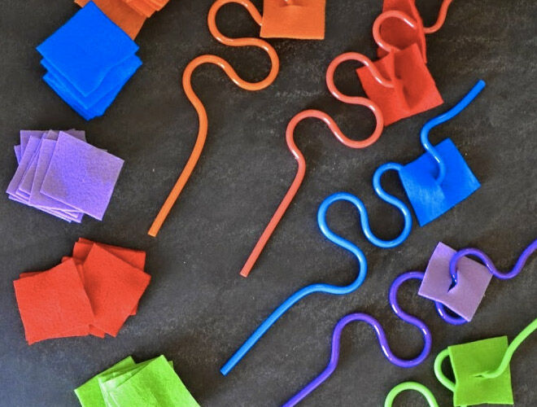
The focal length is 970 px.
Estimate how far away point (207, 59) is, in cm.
69.0
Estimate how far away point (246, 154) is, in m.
0.696
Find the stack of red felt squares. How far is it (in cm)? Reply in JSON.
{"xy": [83, 292], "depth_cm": 67.1}
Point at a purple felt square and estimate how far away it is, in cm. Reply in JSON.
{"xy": [81, 176], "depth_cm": 67.5}
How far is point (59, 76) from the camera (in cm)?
67.2
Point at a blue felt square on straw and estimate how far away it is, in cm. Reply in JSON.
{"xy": [429, 186], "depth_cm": 69.4}
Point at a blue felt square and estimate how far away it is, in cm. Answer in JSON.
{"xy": [105, 85], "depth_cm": 67.5}
